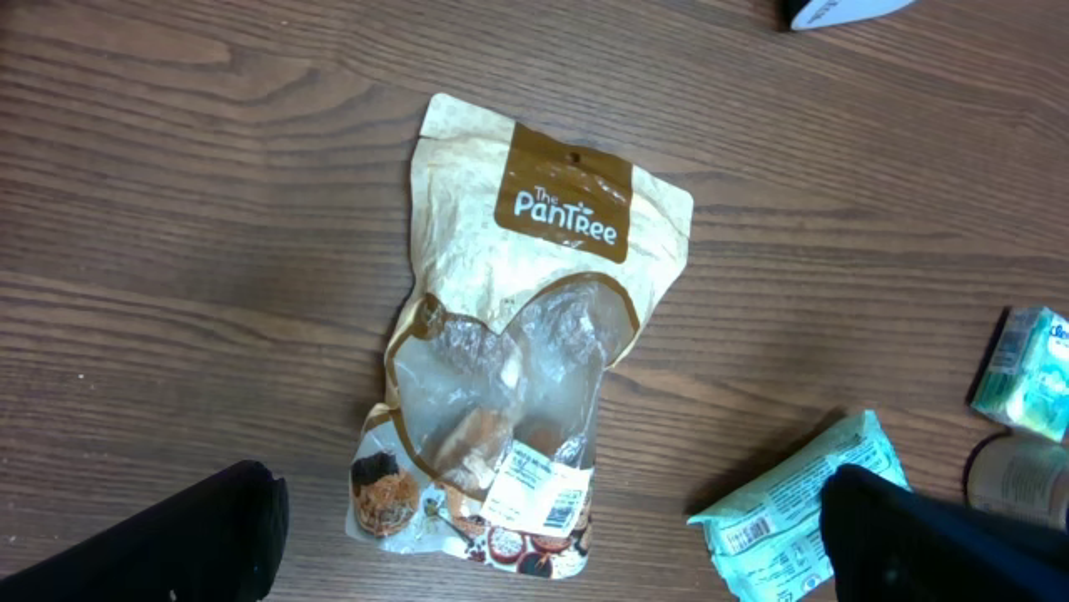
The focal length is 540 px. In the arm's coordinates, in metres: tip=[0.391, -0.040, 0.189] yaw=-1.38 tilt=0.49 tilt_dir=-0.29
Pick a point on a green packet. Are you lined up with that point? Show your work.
Green packet: at (1023, 392)
Where the gripper would land: (448, 361)
Offset right in the image ≈ 0.361 m
Offset up in the image ≈ -0.028 m
Image right, in the arm's axes = (cos(yaw), sin(yaw)) = (cos(-1.38), sin(-1.38)) = (0.190, -0.982)
Image up, in the arm's axes = (-sin(yaw), cos(yaw)) = (0.982, 0.190)
Move = offset right × image right + offset up × image up = 0.361 × (0.190, -0.982) + (-0.028) × (0.982, 0.190) = (0.041, -0.360) m
Goal = tip + move = (0.391, -0.040) + (0.041, -0.360) = (0.432, -0.400) m
Length of the move = √(0.041² + (-0.360)²) = 0.362 m
Lined up (within 0.02 m)? 0.362 ≥ 0.02, so no
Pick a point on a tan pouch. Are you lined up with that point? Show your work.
Tan pouch: at (552, 228)
Where the gripper would land: (448, 361)
Offset right in the image ≈ 0.048 m
Offset up in the image ≈ 0.065 m
Image right, in the arm's axes = (cos(yaw), sin(yaw)) = (cos(-1.38), sin(-1.38)) = (0.190, -0.982)
Image up, in the arm's axes = (-sin(yaw), cos(yaw)) = (0.982, 0.190)
Move = offset right × image right + offset up × image up = 0.048 × (0.190, -0.982) + 0.065 × (0.982, 0.190) = (0.073, -0.035) m
Goal = tip + move = (0.391, -0.040) + (0.073, -0.035) = (0.464, -0.075) m
Length of the move = √(0.073² + (-0.035)²) = 0.081 m
Lined up (within 0.02 m)? 0.081 ≥ 0.02, so no
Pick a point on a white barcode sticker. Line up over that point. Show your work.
White barcode sticker: at (537, 495)
Where the gripper would land: (448, 361)
Offset right in the image ≈ 0.042 m
Offset up in the image ≈ -0.066 m
Image right, in the arm's axes = (cos(yaw), sin(yaw)) = (cos(-1.38), sin(-1.38)) = (0.190, -0.982)
Image up, in the arm's axes = (-sin(yaw), cos(yaw)) = (0.982, 0.190)
Move = offset right × image right + offset up × image up = 0.042 × (0.190, -0.982) + (-0.066) × (0.982, 0.190) = (-0.057, -0.054) m
Goal = tip + move = (0.391, -0.040) + (-0.057, -0.054) = (0.334, -0.094) m
Length of the move = √((-0.057)² + (-0.054)²) = 0.079 m
Lined up before the move (within 0.02 m)? 0.079 ≥ 0.02, so no
